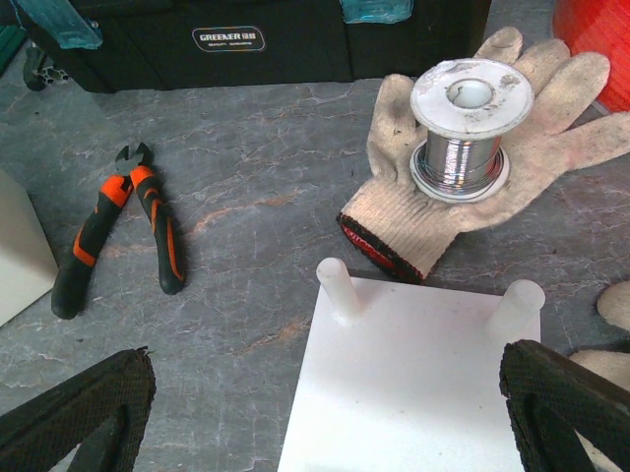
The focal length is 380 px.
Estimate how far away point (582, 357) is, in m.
0.19
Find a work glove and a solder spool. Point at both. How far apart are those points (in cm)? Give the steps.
Work glove: at (404, 228), depth: about 23.5 cm
Solder spool: at (469, 100), depth: about 20.9 cm
Difference in the image plane: about 7.6 cm
Depth difference = 23.5 - 20.9 = 2.6 cm
Straight-line distance = sqrt(difference in the image plane^2 + depth difference^2) = sqrt(7.6^2 + 2.6^2) = 8.0 cm
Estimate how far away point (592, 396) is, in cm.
6.4
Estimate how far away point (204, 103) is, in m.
0.36
